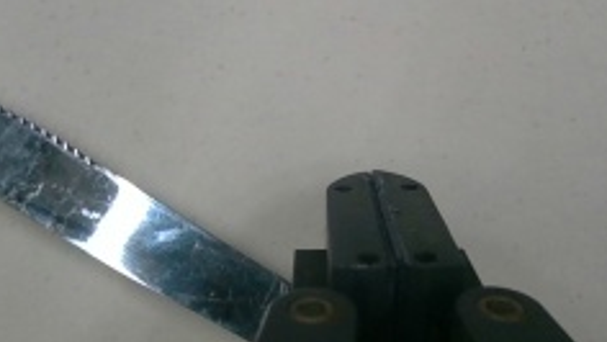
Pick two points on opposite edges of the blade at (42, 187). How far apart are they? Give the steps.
True size ≈ 1.5 cm
Endpoints: (26, 213), (69, 146)
Size in pixels = sqrt((69 - 26)^2 + (213 - 146)^2) = 80 px
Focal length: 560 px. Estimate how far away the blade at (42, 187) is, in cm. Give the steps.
Distance = focal length * true size / size in pixels = 560 * 1.5 / 80 = 10.5 cm
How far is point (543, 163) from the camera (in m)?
0.12
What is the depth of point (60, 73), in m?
0.11
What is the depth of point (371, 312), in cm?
7.6
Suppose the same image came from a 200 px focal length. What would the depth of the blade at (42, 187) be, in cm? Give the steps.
Distance = focal length * true size / size in pixels = 200 * 1.5 / 80 = 3.8 cm
